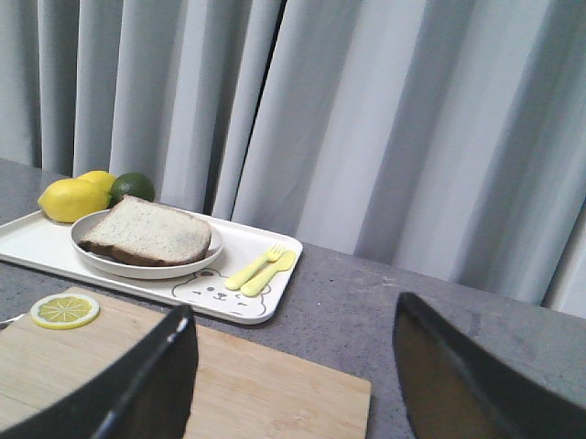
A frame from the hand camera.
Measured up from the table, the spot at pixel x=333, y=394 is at 1.8 cm.
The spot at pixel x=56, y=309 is 2.0 cm above the table.
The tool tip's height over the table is 22.5 cm.
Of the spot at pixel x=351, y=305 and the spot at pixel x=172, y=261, the spot at pixel x=172, y=261 is higher.
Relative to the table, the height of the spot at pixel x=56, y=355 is 1.7 cm.
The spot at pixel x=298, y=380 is 1.8 cm above the table.
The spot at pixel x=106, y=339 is 1.6 cm above the table.
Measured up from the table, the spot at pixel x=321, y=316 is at 0.0 cm.
